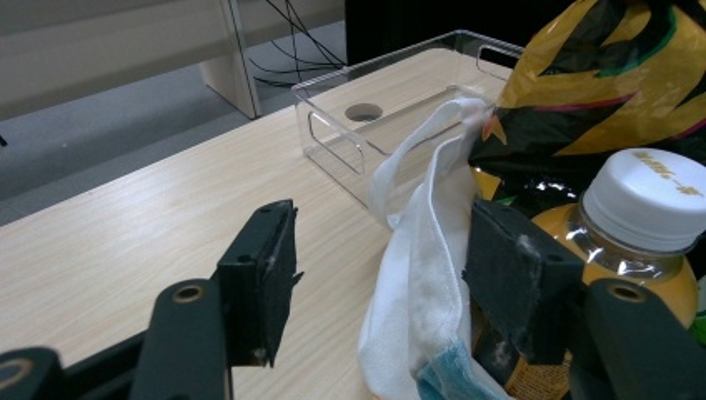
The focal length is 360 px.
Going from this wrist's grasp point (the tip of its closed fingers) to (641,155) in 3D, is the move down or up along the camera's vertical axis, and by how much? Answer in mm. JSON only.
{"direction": "up", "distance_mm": 21}

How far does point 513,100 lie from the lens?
17.4 centimetres

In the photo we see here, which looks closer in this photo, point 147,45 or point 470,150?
point 470,150

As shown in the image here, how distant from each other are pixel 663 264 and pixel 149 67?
158.2 cm

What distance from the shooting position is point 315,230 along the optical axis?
0.33m

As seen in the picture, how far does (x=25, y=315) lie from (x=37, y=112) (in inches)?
85.95

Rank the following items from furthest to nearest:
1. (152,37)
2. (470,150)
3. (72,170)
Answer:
(72,170) → (152,37) → (470,150)

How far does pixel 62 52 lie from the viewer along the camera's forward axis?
1149mm

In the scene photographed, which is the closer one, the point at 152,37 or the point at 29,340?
the point at 29,340

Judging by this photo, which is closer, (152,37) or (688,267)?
(688,267)

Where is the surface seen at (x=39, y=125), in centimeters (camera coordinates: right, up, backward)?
(-154.4, 36.7, -176.6)

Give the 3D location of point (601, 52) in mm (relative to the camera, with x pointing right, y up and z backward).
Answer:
(101, 60, -146)

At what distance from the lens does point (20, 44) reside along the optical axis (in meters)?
1.08

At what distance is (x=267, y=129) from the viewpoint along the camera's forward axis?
0.46 meters

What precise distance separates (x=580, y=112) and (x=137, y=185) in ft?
1.30

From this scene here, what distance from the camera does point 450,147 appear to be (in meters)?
0.18

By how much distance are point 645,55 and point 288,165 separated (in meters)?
0.32

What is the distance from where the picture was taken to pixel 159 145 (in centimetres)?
161.5

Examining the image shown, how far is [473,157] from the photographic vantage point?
194 mm

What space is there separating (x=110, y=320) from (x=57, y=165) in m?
1.67

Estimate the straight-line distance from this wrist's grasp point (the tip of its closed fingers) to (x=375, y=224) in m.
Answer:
0.22

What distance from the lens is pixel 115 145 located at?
1622 millimetres

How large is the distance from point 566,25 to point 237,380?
26.4 cm

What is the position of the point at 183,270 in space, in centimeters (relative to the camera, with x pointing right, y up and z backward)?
(-13.9, -5.8, -29.6)

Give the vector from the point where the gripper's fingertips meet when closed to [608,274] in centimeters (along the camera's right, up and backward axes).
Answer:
(7.3, -1.6, -0.3)

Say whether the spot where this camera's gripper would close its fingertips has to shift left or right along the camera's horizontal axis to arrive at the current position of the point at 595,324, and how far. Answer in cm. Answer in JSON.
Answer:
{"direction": "right", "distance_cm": 3.0}

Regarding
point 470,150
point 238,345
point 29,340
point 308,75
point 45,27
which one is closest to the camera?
point 238,345
